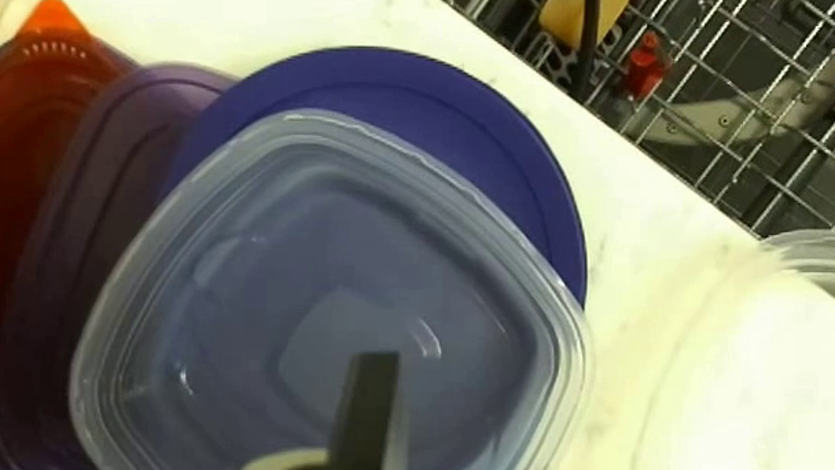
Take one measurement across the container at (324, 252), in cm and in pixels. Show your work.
Actual size ≈ 20.4 cm
Edge pixels: (97, 303), (582, 333)
Size in pixels = sqrt((582 - 97)^2 + (333 - 303)^2) = 486 px
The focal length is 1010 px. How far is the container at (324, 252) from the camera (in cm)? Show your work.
Depth = focal length * actual size / size in pixels = 1010 * 20.4 / 486 = 42.4 cm
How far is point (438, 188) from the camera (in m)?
0.420
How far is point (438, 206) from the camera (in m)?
0.424
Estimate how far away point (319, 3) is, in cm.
45.7
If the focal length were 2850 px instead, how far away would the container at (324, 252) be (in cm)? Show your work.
Depth = focal length * actual size / size in pixels = 2850 * 20.4 / 486 = 119.6 cm
